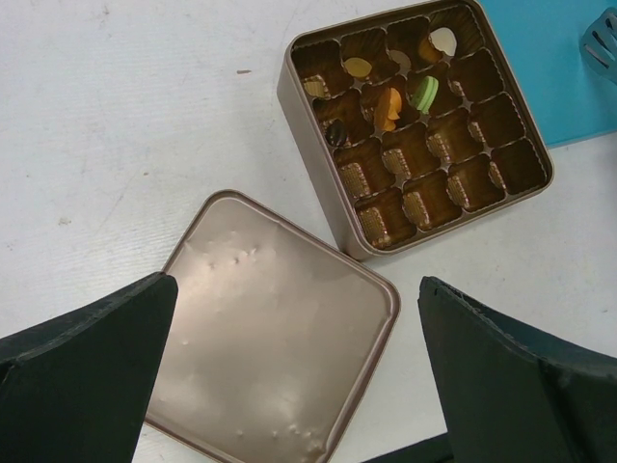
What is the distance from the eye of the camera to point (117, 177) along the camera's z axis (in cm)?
33.6

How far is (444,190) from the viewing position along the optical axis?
36.0 centimetres

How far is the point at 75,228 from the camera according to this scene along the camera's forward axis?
0.32 metres

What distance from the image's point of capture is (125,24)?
35.7cm

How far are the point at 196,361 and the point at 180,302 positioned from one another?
4.7cm

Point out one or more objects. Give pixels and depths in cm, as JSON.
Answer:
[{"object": "open gold tin", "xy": [531, 179], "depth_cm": 35.7}, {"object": "cookies", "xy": [389, 104], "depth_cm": 34.2}]

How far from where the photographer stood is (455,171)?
1.226 ft

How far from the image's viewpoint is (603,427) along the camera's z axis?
55 mm

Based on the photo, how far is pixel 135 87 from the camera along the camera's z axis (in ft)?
1.15

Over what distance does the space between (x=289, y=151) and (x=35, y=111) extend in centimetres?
20.7

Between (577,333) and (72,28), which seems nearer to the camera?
(72,28)

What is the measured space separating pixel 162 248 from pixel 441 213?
0.24 meters

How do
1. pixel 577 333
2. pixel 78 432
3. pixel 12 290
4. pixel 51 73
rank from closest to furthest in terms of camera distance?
pixel 78 432 → pixel 12 290 → pixel 51 73 → pixel 577 333

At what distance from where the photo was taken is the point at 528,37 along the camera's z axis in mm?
433

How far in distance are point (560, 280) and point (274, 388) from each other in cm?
28.7

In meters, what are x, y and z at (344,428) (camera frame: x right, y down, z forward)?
(0.029, 0.160, 0.334)

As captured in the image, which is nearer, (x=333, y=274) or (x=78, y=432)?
(x=78, y=432)

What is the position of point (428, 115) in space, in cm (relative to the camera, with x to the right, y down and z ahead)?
(10.4, -10.1, 36.2)
